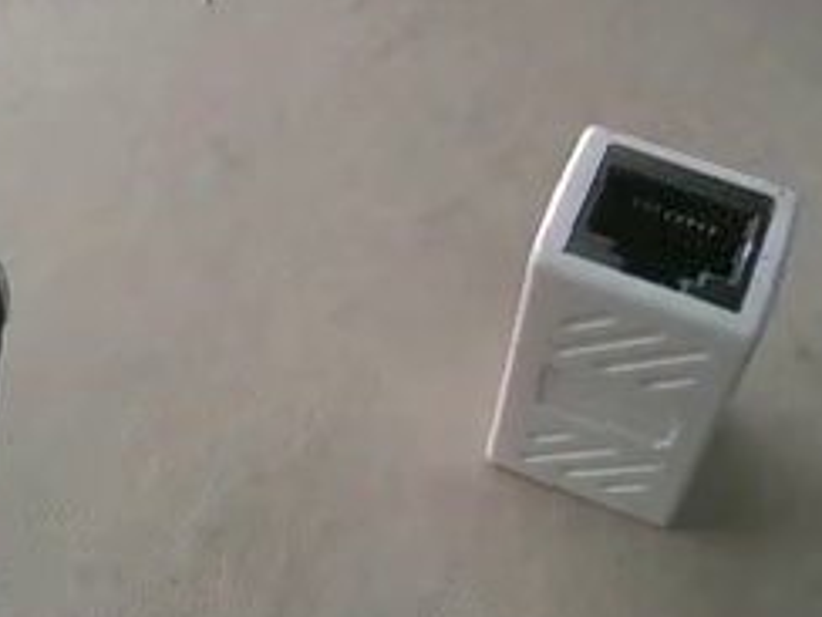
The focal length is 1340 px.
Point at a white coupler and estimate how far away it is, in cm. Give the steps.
Pixel: (638, 325)
Opposite edges: (524, 289), (746, 366)
Size in the image = √((746 − 524)² + (366 − 289)²) = 235 px
Real size ≈ 2.0 cm
Distance from the camera = focal length × real size ÷ size in the image = 1340 × 2.0 ÷ 235 = 11.4 cm
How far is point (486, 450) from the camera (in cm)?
13.9
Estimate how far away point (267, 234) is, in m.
0.159
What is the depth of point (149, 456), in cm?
14.1
